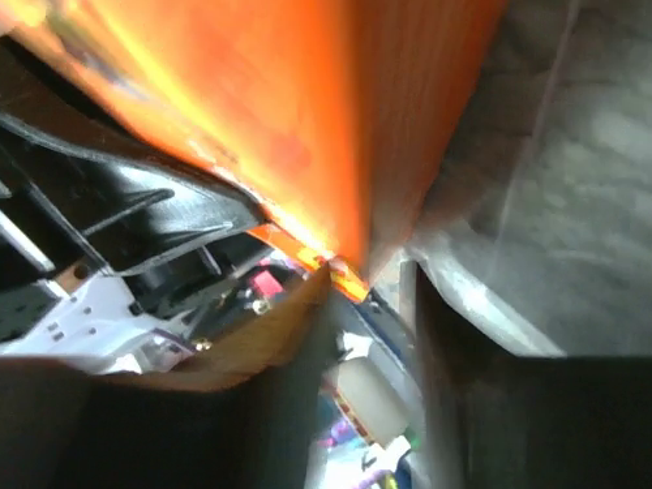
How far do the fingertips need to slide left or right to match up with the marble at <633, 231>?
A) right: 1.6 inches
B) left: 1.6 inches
A)
